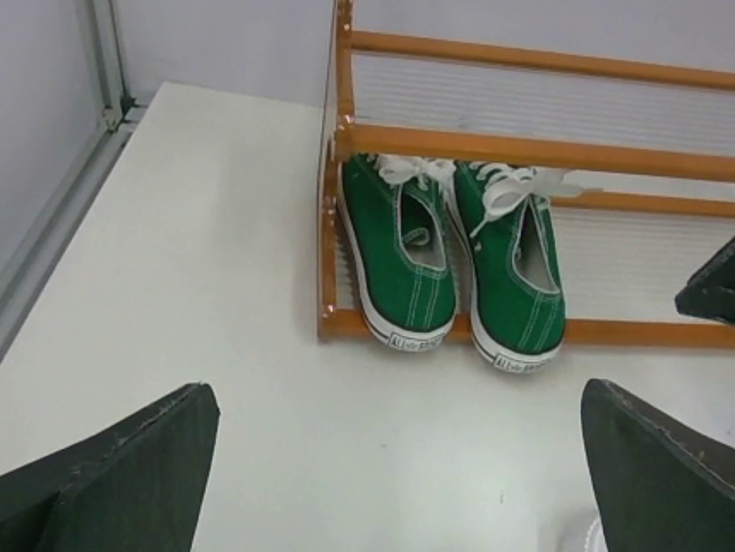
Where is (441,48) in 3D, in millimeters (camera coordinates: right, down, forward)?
(58, -176, 528)

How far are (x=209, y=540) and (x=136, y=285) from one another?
8.59 inches

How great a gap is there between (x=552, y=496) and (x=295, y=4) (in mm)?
502

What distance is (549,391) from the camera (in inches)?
19.77

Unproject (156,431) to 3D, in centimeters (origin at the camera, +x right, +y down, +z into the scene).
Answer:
(-3.6, 2.7, 11.4)

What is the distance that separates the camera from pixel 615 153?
1.483 ft

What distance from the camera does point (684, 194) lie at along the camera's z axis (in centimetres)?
70.1

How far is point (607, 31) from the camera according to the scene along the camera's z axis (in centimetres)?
63.7

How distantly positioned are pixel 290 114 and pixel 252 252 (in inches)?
8.50

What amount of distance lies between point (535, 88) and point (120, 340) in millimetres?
367

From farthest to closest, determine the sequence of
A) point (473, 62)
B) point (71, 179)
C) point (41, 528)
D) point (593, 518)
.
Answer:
1. point (71, 179)
2. point (473, 62)
3. point (593, 518)
4. point (41, 528)

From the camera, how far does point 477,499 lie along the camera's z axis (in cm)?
43.4

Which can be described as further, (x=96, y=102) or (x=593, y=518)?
(x=96, y=102)

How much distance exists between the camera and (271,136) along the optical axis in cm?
68.6

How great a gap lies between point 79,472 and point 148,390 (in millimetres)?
391

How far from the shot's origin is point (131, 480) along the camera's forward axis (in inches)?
4.06

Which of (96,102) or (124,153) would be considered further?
(96,102)

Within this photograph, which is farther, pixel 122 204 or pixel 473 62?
pixel 122 204

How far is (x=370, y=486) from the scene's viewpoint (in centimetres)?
43.3

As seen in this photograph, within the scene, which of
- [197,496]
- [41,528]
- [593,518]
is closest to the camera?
[41,528]

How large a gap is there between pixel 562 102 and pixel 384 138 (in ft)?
0.561

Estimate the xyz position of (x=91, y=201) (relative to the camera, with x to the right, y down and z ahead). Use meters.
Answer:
(-0.243, -0.065, 0.602)

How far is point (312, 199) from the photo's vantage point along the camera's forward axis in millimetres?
626
